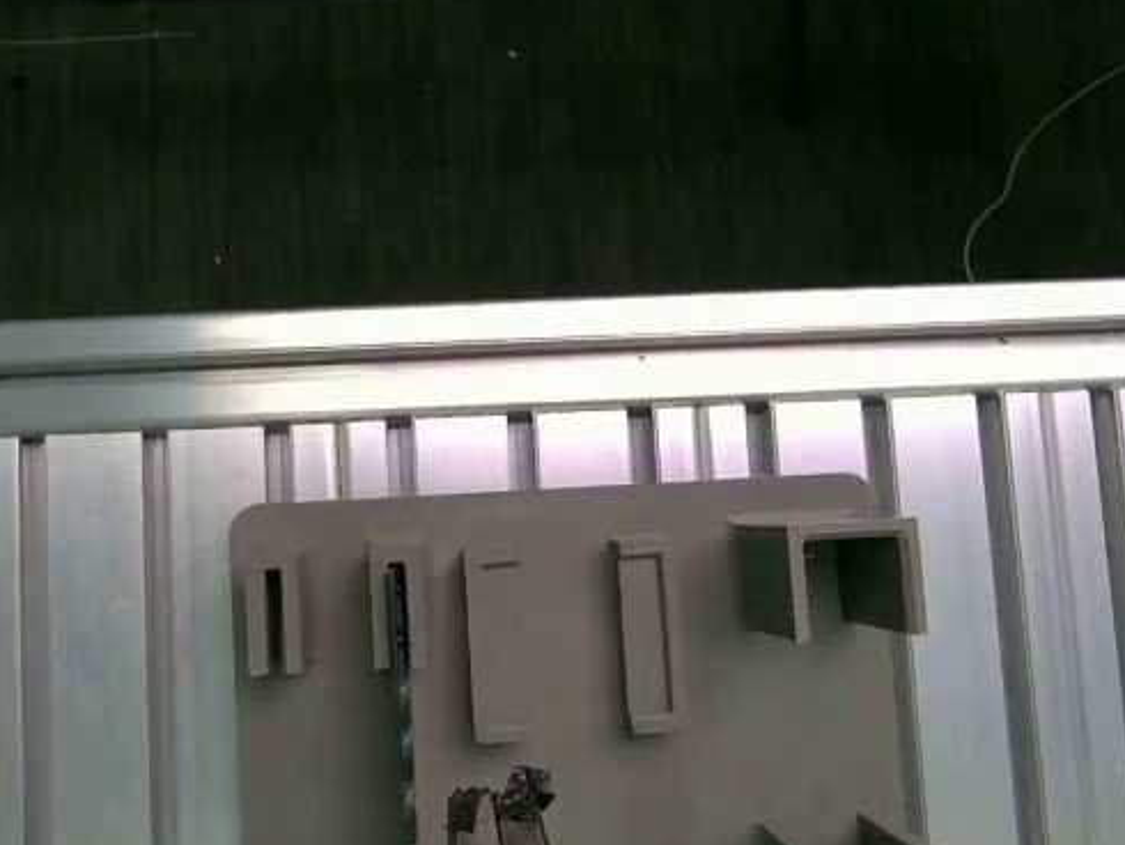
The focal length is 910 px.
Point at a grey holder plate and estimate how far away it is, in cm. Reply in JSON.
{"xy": [687, 646], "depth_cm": 28.8}
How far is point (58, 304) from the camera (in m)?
1.122
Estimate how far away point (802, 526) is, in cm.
25.4
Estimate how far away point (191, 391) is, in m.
0.297
